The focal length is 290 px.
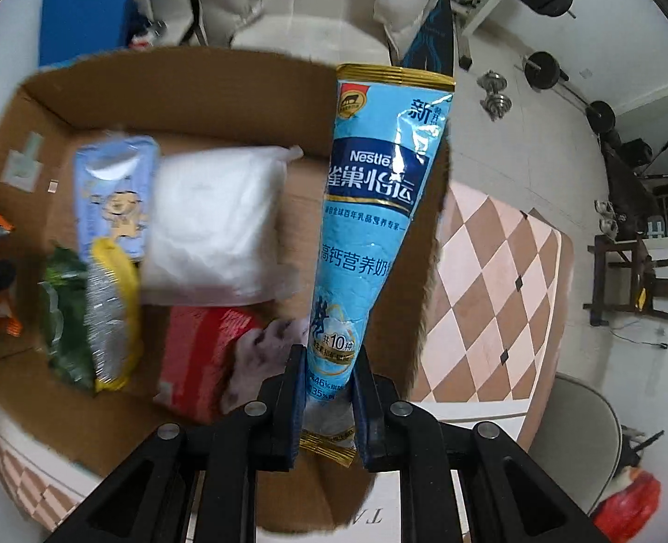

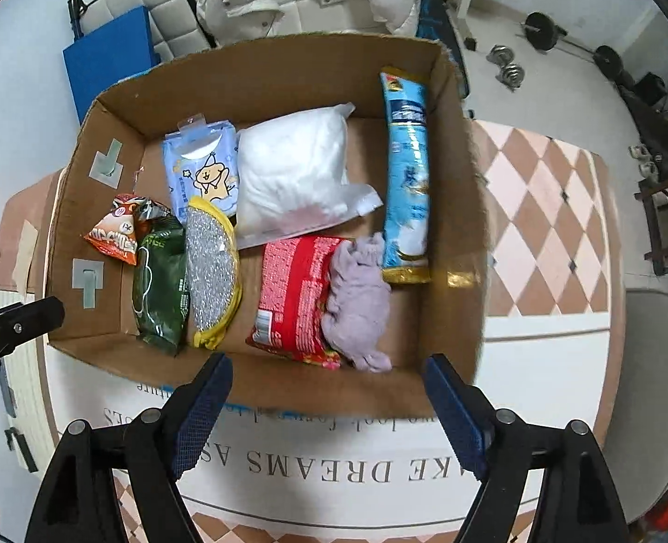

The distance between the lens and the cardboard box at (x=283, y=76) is 18.8 cm.
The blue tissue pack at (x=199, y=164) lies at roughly 21.5 cm from the camera.
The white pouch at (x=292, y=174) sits 18.2 cm from the camera.
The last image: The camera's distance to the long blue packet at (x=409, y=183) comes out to 17.7 cm.
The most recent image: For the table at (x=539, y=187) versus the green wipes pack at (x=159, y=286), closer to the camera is the green wipes pack.
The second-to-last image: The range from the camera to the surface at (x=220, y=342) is 16.2 cm.
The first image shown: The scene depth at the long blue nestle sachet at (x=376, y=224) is 7.0 cm.
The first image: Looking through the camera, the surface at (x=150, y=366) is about 18.8 cm away.
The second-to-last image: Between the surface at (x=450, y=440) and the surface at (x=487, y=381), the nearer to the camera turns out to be the surface at (x=450, y=440).
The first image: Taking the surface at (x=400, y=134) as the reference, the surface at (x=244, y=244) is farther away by 8.8 cm.
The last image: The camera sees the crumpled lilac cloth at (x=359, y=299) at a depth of 18.4 cm.
